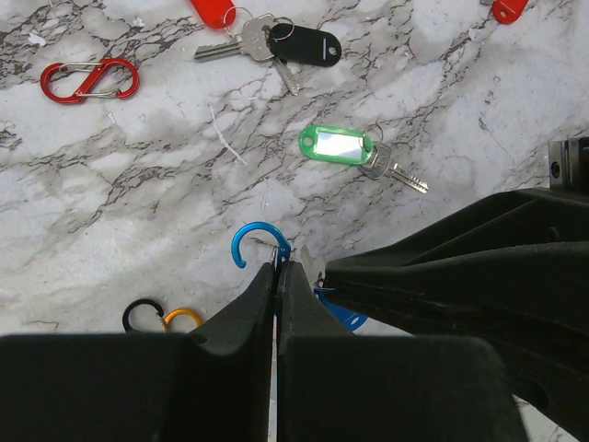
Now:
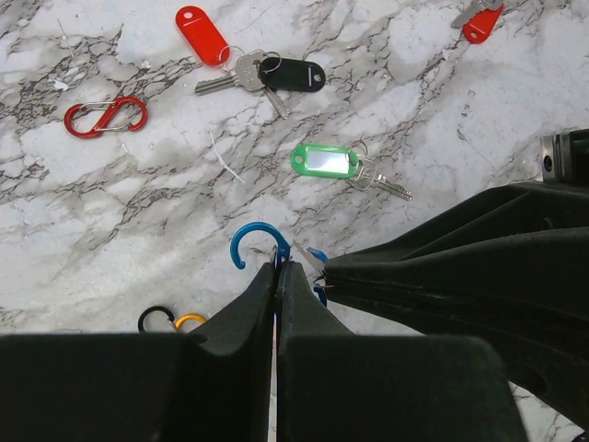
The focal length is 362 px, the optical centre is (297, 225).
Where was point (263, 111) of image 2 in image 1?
[271, 85]
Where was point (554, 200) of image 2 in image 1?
moved
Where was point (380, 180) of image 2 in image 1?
[395, 169]
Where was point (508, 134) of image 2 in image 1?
[531, 127]
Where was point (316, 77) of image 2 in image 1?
[331, 50]
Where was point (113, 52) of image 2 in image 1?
[100, 5]
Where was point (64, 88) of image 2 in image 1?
[41, 44]
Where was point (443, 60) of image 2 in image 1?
[468, 40]
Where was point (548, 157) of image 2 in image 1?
moved
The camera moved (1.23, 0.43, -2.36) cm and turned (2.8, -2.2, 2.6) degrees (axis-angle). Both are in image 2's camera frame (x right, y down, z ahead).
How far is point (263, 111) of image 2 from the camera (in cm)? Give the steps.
Match in image 1: (271, 85)
Lens distortion: small
Corrected for the turn = (271, 85) rotated by (-2.8, 2.2, -2.6) degrees = (279, 106)
Shift in x = 279 - 263 = 16 px
Pixels from centre = 279 - 297 = -18 px
Depth = (focal length · move right - pixels from centre · move ahead) / shift = (362 · 1.23 - (-18) · (-2.36)) / 16 = (445.26 - 42.48) / 16 = 402.78 / 16 = 25.2 cm
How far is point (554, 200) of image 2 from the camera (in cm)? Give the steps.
Match in image 1: it moved, so can't triangulate
Depth by eye ≈ 10.8 cm
